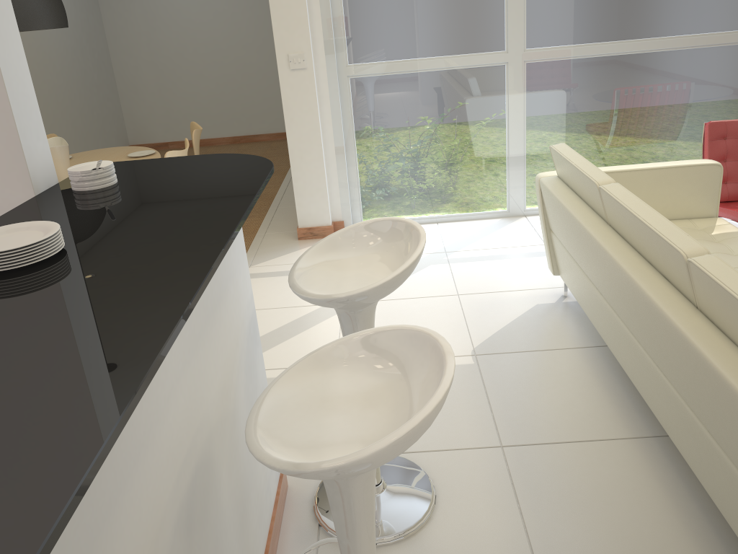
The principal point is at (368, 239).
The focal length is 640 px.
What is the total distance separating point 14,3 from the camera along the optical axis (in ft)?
12.3

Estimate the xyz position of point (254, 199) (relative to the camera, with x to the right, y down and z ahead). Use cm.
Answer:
(-32, -11, 176)

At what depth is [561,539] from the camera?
208 cm

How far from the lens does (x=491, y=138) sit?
4.87m

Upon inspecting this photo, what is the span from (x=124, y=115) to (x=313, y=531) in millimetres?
7882

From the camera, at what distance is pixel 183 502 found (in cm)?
133

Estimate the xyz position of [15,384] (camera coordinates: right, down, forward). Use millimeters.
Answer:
(-517, 212, 933)

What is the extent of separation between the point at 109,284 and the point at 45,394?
1.27 ft

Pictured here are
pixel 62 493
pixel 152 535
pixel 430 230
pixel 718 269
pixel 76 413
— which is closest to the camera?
pixel 62 493

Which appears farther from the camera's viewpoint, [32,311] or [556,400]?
[556,400]

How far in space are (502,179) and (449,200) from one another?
0.44 m

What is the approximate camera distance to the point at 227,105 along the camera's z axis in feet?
28.9

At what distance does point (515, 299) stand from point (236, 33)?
20.5 ft

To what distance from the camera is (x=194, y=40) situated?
851 cm

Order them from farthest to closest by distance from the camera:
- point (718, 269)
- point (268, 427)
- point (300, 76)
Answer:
point (300, 76) → point (718, 269) → point (268, 427)

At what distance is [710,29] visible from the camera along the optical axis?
459cm

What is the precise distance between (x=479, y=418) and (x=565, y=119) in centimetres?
287

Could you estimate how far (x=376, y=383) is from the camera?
142 centimetres

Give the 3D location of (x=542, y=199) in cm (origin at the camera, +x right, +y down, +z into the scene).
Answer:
(94, -22, 345)

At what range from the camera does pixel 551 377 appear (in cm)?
295

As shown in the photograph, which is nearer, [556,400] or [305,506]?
[305,506]

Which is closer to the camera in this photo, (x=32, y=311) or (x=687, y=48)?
(x=32, y=311)

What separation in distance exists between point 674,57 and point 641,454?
3323mm
